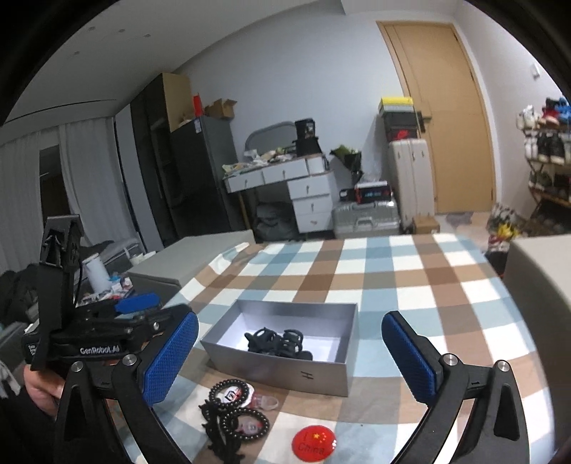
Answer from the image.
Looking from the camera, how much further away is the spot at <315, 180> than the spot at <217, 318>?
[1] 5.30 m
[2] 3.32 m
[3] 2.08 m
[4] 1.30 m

[4]

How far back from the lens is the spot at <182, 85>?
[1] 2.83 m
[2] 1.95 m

[2]

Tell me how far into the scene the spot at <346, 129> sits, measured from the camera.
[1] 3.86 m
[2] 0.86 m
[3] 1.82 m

[3]

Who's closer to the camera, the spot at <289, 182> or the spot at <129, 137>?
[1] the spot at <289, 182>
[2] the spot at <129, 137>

[1]

